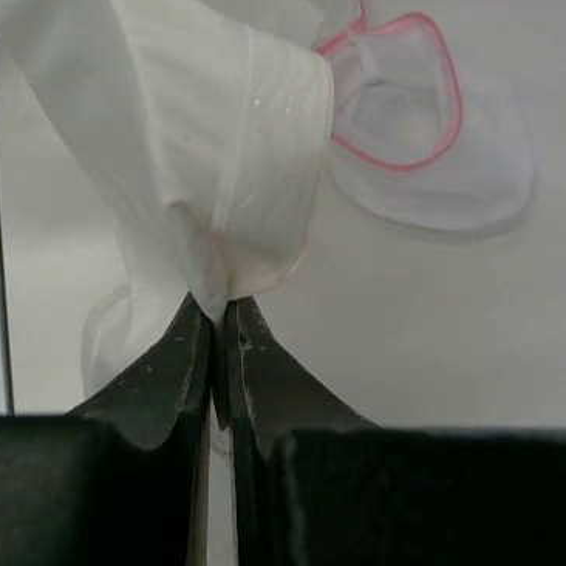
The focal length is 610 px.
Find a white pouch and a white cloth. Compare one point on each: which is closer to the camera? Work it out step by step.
White pouch: pixel (430, 150), depth: about 51.6 cm
White cloth: pixel (155, 42), depth: about 10.6 cm
Comparison: 10.6 < 51.6
Closer: white cloth
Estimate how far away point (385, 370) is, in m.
0.44
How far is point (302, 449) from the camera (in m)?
0.04
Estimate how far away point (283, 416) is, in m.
0.08
